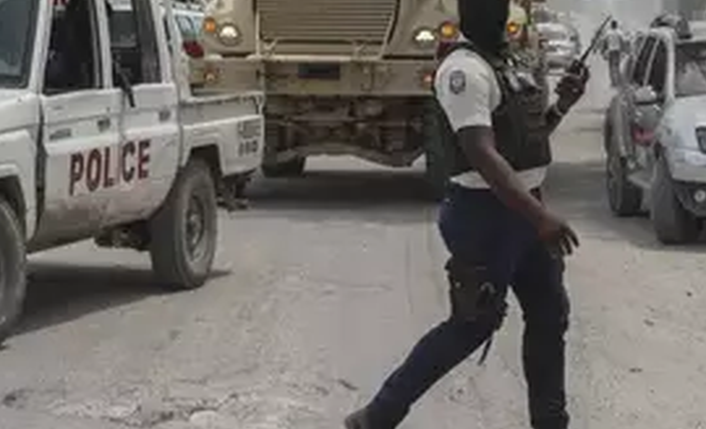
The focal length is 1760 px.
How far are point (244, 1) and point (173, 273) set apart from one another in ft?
19.8

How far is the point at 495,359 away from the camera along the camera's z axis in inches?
346

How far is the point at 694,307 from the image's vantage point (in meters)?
10.5

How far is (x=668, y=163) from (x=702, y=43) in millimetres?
1705

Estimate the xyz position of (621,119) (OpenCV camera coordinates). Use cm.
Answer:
(243, -86, 1585)

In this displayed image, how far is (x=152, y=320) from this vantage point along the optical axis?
993cm

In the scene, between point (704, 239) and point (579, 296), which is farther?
point (704, 239)

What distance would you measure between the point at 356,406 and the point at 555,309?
149 cm

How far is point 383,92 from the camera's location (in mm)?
15916

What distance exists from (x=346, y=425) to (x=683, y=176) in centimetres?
722

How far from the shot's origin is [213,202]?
11.4 m

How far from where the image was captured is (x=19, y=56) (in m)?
9.26

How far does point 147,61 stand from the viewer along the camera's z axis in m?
10.5

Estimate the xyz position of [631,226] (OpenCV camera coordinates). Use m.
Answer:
(2.42, 0.10, 15.22)

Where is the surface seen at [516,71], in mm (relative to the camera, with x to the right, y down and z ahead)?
(587, -512, 6306)

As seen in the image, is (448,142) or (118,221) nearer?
(448,142)

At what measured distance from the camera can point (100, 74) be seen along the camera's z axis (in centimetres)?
989

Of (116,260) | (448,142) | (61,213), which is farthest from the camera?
(116,260)

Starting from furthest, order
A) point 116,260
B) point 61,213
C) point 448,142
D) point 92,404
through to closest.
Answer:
point 116,260, point 61,213, point 92,404, point 448,142

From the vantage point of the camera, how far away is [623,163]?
15648 mm

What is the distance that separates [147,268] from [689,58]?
5.11m

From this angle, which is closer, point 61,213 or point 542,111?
point 542,111

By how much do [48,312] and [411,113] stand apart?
6.59 m
